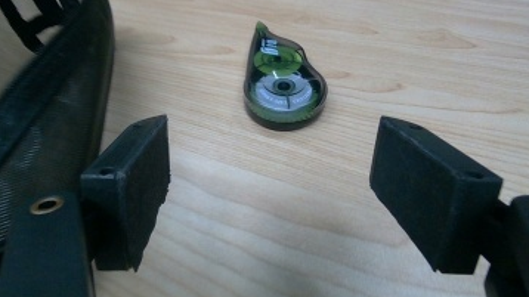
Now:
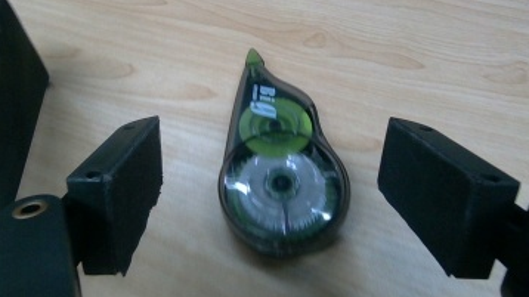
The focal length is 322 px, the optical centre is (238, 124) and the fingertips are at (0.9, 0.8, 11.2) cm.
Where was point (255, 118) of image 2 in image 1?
[264, 55]
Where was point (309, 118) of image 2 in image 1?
[299, 55]
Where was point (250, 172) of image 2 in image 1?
[263, 82]
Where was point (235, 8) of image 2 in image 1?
[244, 2]
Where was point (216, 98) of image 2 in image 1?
[235, 53]
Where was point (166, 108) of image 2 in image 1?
[200, 59]
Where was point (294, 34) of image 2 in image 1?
[287, 16]
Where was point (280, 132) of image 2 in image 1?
[281, 61]
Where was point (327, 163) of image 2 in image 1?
[312, 75]
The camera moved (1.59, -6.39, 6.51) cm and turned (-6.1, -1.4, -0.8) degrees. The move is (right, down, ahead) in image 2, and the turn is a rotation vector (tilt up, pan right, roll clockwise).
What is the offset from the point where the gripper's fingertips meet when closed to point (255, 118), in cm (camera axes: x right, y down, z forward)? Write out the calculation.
Match in image 1: (264, 55)
Lens distortion: small
Without the rotation = (264, 55) rotated by (6.1, 1.4, 0.8) degrees = (274, 18)
Parallax in y = 18 - 118 = -100 px
Pixels from centre = 18 - 124 = -106 px
Depth = (focal length * move down - pixels from centre * move ahead) / parallax = (322 * (-6.39) - (-106) * 6.51) / (-100) = (-2057.58 - (-690.06)) / (-100) = -1367.52 / (-100) = 13.7 cm
Right of the camera = (x - centre x) * depth / focal length = (255 - 238) * 13.7 / 322 = 0.7 cm
Down from the camera = (y - centre y) * depth / focal length = (118 - 124) * 13.7 / 322 = -0.3 cm
Offset = (right, down, depth) - fingertips = (0.7, -0.3, 13.7) - (0.9, 0.8, 11.2) = (-0.2, -1.1, 2.5) cm
Between the fingers? no
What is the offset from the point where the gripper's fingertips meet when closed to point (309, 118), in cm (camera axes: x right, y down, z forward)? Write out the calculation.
Match in image 1: (299, 55)
Lens distortion: small
Without the rotation = (299, 55) rotated by (6.1, 1.4, 0.8) degrees = (310, 19)
Parallax in y = 19 - 118 = -99 px
Pixels from centre = 19 - 124 = -105 px
Depth = (focal length * move down - pixels from centre * move ahead) / parallax = (322 * (-6.39) - (-105) * 6.51) / (-99) = (-2057.58 - (-683.55)) / (-99) = -1374.03 / (-99) = 13.9 cm
Right of the camera = (x - centre x) * depth / focal length = (309 - 238) * 13.9 / 322 = 3.1 cm
Down from the camera = (y - centre y) * depth / focal length = (118 - 124) * 13.9 / 322 = -0.3 cm
Offset = (right, down, depth) - fingertips = (3.1, -0.3, 13.9) - (0.9, 0.8, 11.2) = (2.2, -1.1, 2.7) cm
Between the fingers? no
